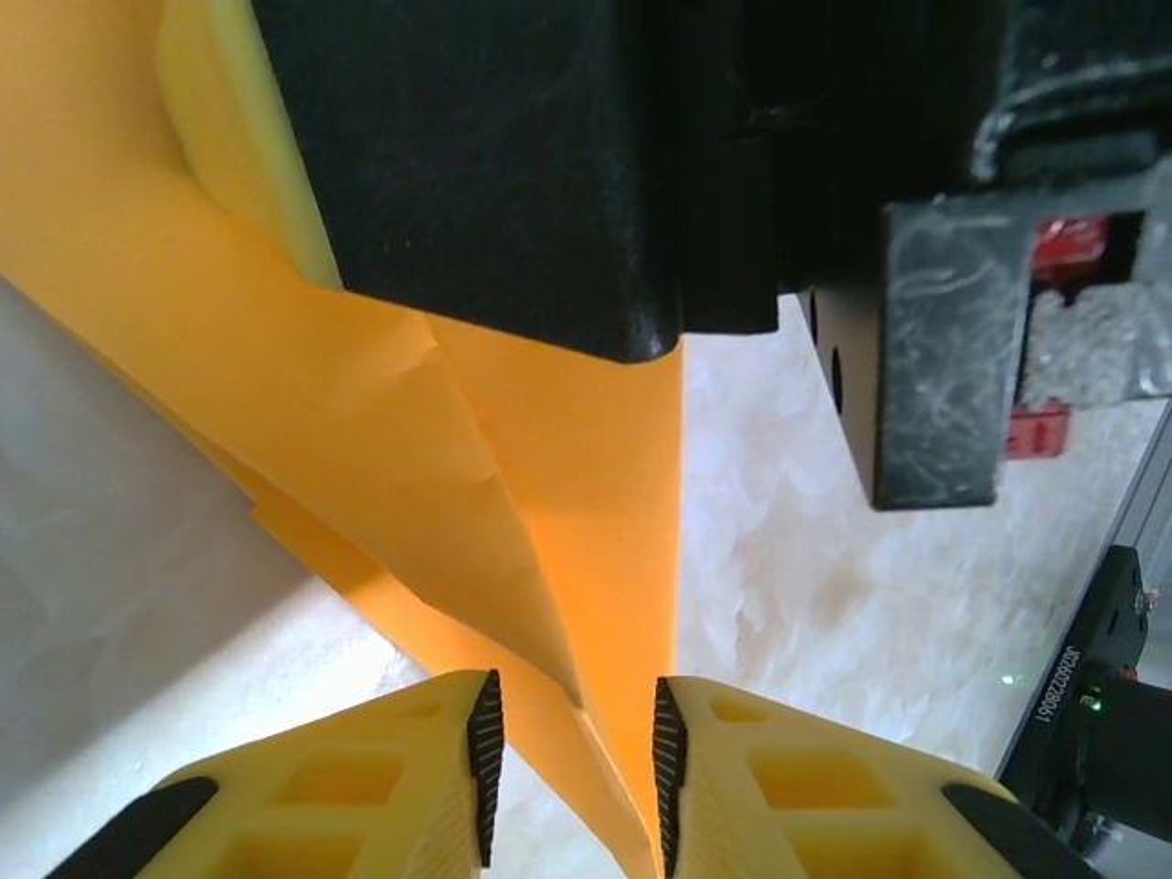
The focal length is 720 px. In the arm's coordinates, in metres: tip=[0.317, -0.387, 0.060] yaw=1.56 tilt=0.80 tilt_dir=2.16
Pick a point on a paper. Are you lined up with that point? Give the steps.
Paper: pixel (552, 477)
Spot straight below the gripper: (429, 635)
Gap right in the picture ~ 0.028 m
Gap up in the picture ~ 0.026 m
Picture right, in the arm's axes = (cos(yaw), sin(yaw)) = (cos(1.56), sin(1.56)) = (0.011, 1.000)
Picture up, in the arm's axes = (-sin(yaw), cos(yaw)) = (-1.000, 0.011)
Move = gap right * picture right + gap up * picture up = 0.028 * (0.011, 1.000) + 0.026 * (-1.000, 0.011) = (-0.026, 0.028) m
New position = tip + move = (0.317, -0.387) + (-0.026, 0.028) = (0.291, -0.359) m
Length of the move = sqrt((-0.026)**2 + 0.028**2) = 0.038 m
Lined up (within 0.02 m)? 0.038 >= 0.02, so no
